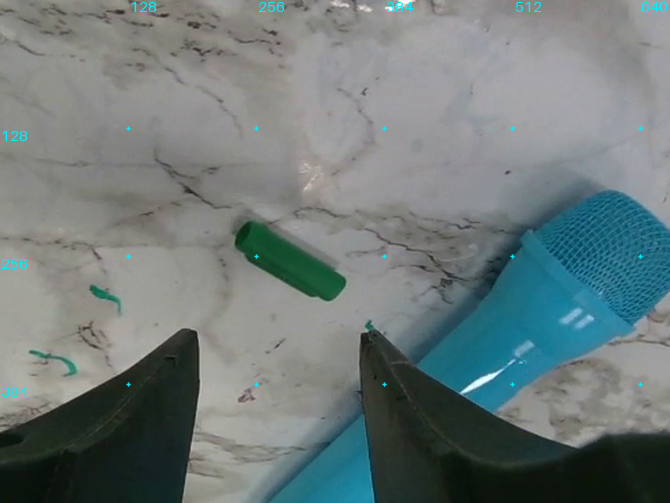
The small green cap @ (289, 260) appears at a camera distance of 183 mm.
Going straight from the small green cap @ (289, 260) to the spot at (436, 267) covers 63 mm.
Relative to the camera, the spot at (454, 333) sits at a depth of 214 mm.
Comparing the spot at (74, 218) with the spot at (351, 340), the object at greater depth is the spot at (351, 340).
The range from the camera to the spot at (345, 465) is 228 mm.
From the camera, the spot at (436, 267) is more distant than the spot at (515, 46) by 39 mm.
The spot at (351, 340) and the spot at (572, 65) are 128 mm apart.
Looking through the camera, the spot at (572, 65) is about 182 mm away.
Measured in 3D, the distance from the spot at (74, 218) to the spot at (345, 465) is 150 mm.
